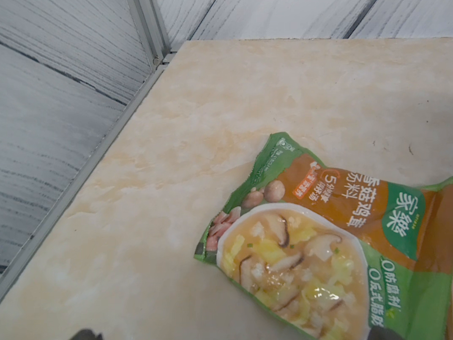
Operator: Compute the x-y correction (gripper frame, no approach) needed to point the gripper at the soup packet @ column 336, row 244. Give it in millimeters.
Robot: 69 mm right, then 27 mm down
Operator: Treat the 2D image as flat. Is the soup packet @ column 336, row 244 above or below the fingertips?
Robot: above
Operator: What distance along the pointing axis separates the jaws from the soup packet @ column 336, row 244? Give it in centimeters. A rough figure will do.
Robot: approx. 8 cm
